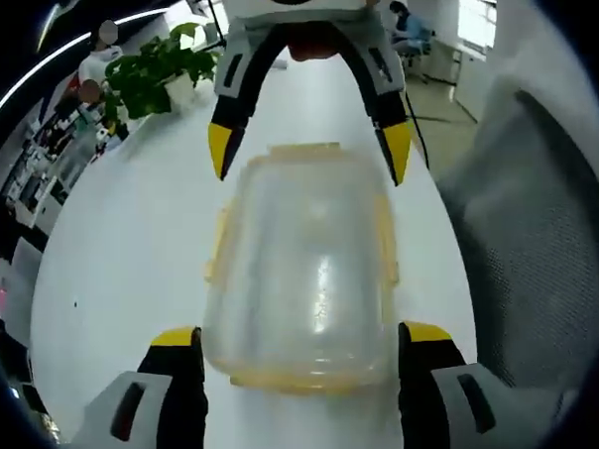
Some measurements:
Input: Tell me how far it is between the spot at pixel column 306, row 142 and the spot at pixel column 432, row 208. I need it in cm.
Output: about 19.5 centimeters
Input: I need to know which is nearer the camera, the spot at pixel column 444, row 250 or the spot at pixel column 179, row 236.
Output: the spot at pixel column 444, row 250
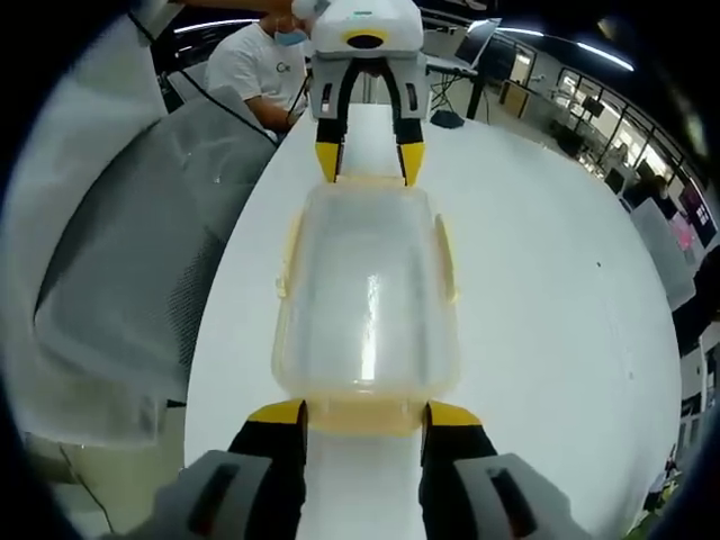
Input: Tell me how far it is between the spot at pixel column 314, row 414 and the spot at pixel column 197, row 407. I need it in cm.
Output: about 15.0 centimeters
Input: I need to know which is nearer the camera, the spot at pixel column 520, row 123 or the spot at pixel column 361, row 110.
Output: the spot at pixel column 361, row 110
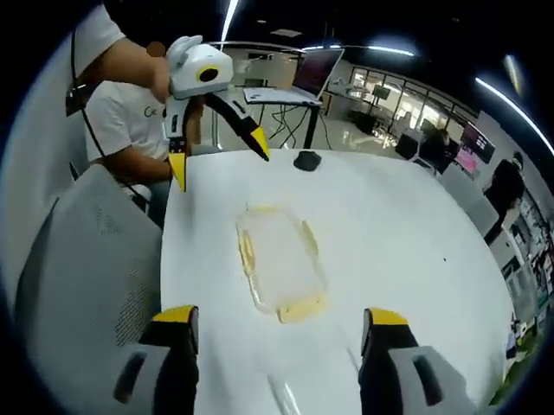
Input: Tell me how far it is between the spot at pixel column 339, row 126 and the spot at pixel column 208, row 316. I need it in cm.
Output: about 458.8 centimeters
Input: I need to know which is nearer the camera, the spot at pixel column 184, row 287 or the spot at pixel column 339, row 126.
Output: the spot at pixel column 184, row 287
